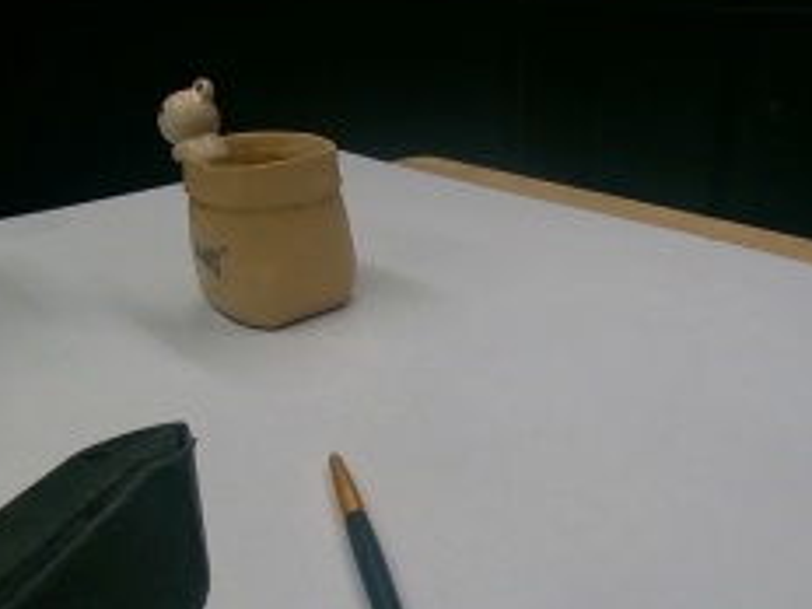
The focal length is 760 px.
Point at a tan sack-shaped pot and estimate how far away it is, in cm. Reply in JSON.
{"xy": [271, 225], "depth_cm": 33.9}
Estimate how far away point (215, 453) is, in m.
0.271
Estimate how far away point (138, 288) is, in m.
0.414
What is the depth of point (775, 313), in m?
0.366
